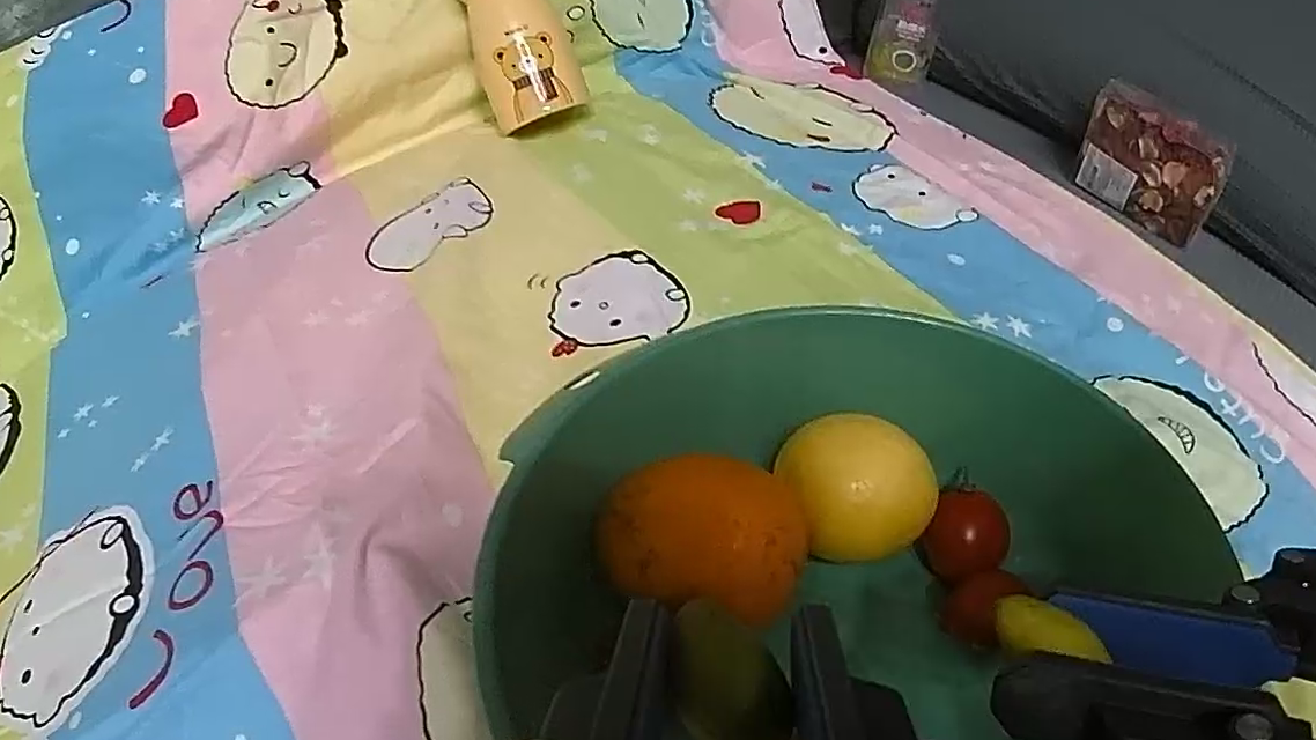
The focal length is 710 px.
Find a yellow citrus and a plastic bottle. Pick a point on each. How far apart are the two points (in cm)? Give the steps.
Yellow citrus: at (858, 485), depth ≈ 22.6 cm
Plastic bottle: at (910, 22), depth ≈ 57.7 cm
Difference across the image ≈ 43.6 cm
Depth difference = 57.7 - 22.6 = 35.1 cm
Straight-line distance = √(difference across the image² + depth difference²) = √(43.6² + 35.1²) = 56.0 cm
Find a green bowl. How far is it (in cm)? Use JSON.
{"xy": [1084, 433], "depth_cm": 21.9}
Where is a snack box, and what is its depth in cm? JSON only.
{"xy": [1153, 178], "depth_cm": 47.6}
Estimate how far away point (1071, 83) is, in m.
0.542
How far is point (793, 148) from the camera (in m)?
0.478
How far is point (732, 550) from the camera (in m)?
0.194
